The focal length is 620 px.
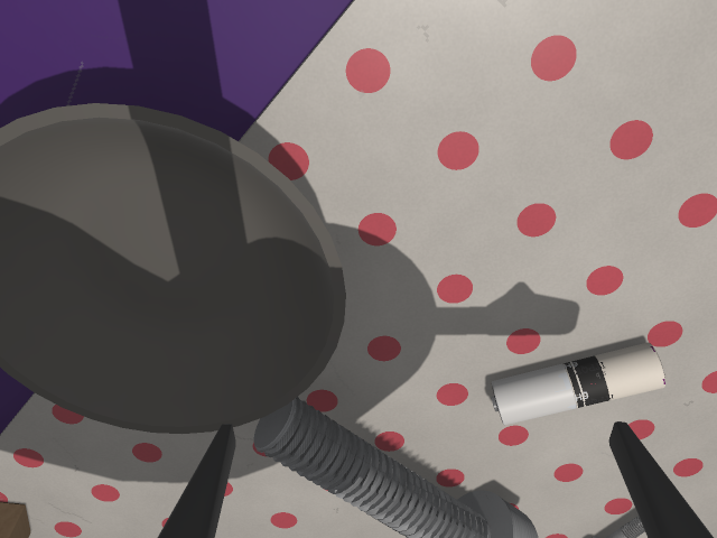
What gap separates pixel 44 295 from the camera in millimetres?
173

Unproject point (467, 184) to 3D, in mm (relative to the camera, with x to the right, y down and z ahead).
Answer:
(29, -22, 165)

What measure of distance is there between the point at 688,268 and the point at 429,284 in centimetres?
7.5

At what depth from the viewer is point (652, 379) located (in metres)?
0.186

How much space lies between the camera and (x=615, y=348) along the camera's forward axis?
0.198 metres

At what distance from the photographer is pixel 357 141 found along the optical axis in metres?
0.159

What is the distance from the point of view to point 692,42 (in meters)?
0.145

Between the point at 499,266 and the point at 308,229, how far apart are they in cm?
6.1

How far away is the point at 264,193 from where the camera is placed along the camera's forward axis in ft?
0.509

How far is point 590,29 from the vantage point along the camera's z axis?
0.470 feet

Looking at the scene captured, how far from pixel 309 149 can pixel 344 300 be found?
4.0 cm

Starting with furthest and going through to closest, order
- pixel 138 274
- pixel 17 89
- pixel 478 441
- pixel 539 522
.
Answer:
pixel 539 522 → pixel 478 441 → pixel 138 274 → pixel 17 89

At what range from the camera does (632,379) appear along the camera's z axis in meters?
0.187

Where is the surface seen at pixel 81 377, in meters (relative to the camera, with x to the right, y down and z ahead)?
(-0.080, 0.031, 0.179)

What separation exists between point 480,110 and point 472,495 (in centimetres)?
15.0

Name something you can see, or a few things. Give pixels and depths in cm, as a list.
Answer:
- bowl (158,271): 17.6 cm
- bolt (381,480): 19.5 cm
- battery (578,383): 19.0 cm

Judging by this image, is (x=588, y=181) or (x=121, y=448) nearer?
(x=588, y=181)

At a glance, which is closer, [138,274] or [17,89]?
[17,89]
